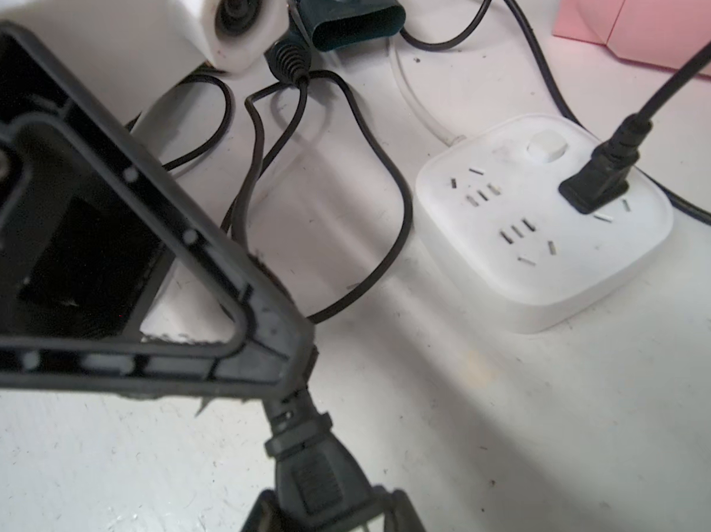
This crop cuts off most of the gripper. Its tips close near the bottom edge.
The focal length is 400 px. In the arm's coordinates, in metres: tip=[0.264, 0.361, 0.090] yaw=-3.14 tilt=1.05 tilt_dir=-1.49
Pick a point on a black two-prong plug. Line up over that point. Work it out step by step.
Black two-prong plug: pixel (321, 474)
Spot straight below the gripper: (335, 511)
Gap right in the image ≈ -0.001 m
Gap up in the image ≈ 0.005 m
Image right, in the arm's axes = (cos(yaw), sin(yaw)) = (cos(-3.14), sin(-3.14)) = (-1.000, -0.002)
Image up, in the arm's axes = (-sin(yaw), cos(yaw)) = (0.002, -1.000)
Move = gap right × image right + gap up × image up = -0.001 × (-1.000, -0.002) + 0.005 × (0.002, -1.000) = (0.001, -0.005) m
Goal = tip + move = (0.264, 0.361) + (0.001, -0.005) = (0.265, 0.356) m
Distance to move = √(0.001² + (-0.005)²) = 0.005 m
Lined up before the move (within 0.02 m)? 0.005 < 0.02, so yes
